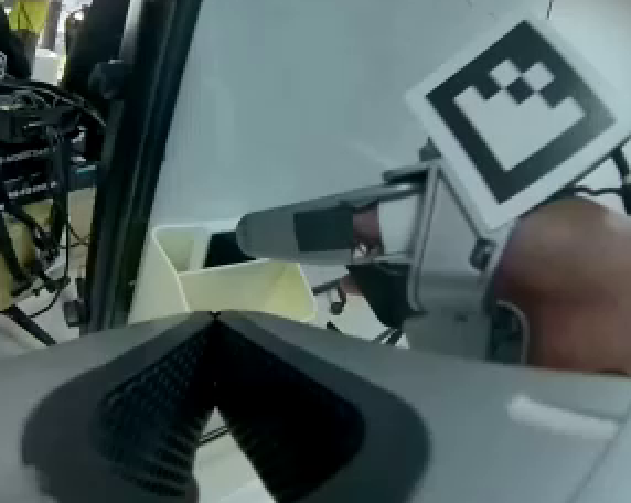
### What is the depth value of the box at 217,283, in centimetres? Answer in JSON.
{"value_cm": 28.1}

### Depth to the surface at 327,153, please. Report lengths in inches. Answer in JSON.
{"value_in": 14.2}

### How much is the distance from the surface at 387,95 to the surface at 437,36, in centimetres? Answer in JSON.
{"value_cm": 12.7}

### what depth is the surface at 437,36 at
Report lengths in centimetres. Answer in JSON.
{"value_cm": 39.7}

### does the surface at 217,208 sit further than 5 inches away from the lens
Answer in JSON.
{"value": true}

